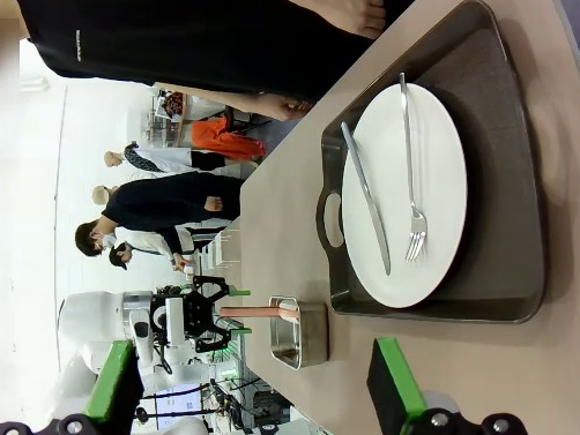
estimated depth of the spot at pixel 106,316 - 0.7m
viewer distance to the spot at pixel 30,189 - 3.7m
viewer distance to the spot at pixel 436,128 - 0.4m
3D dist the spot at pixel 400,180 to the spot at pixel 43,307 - 4.4m
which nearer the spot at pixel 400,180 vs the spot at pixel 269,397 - the spot at pixel 400,180
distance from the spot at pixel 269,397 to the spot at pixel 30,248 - 3.1m
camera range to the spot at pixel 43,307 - 3.8m
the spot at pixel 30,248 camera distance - 3.7m
